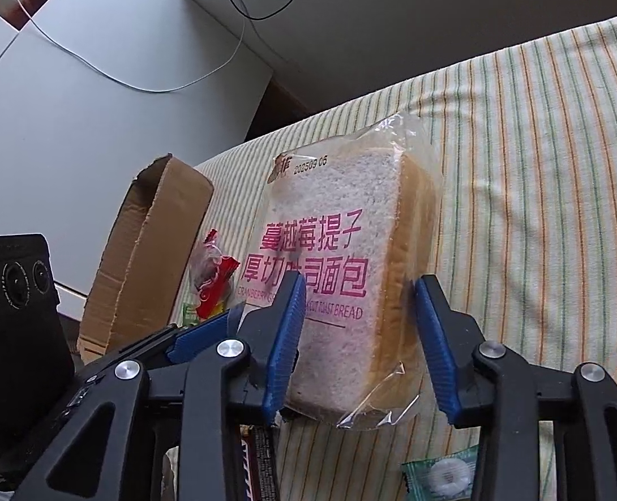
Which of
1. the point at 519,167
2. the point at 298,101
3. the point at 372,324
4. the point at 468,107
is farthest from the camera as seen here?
the point at 298,101

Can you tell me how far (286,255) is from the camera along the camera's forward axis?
14.2cm

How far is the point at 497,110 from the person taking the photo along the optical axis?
0.167 m

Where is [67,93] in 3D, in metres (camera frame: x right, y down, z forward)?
(-0.413, -0.232, 0.435)

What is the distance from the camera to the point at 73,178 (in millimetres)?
459

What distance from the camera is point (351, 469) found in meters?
0.154

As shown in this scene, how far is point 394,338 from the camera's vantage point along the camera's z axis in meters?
0.106

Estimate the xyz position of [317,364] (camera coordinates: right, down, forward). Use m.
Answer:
(0.002, 0.039, 0.115)

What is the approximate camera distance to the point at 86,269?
0.474 meters

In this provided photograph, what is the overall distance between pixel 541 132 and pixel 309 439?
0.686ft

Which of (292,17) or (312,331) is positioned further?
(292,17)

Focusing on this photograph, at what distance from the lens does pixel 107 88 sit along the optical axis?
19.15 inches

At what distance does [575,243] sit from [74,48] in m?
0.698

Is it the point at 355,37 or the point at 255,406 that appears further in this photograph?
the point at 355,37

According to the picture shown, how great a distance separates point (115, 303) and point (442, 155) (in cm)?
45.8

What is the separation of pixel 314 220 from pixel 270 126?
0.780m

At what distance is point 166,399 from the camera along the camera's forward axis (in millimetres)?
72

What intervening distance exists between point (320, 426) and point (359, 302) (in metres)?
0.110

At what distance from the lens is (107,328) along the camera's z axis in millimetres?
430

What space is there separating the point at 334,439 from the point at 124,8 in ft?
2.404

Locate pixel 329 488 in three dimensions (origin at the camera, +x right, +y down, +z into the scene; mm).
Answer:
(6, 130, 157)

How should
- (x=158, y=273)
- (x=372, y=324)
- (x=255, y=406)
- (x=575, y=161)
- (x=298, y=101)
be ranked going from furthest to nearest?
(x=298, y=101)
(x=158, y=273)
(x=575, y=161)
(x=372, y=324)
(x=255, y=406)

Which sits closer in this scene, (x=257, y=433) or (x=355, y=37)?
(x=257, y=433)
